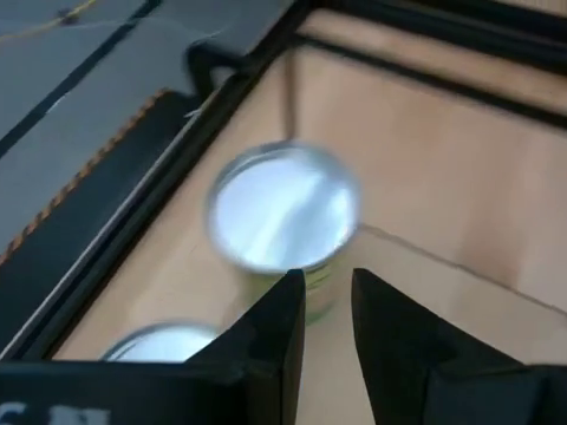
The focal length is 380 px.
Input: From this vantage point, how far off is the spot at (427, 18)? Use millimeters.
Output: 422 mm
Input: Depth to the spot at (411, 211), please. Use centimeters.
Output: 32 cm
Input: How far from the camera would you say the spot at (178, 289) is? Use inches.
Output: 12 in
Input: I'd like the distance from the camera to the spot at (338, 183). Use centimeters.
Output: 17 cm
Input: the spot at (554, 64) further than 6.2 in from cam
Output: yes
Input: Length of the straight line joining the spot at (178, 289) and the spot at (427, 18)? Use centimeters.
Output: 39 cm
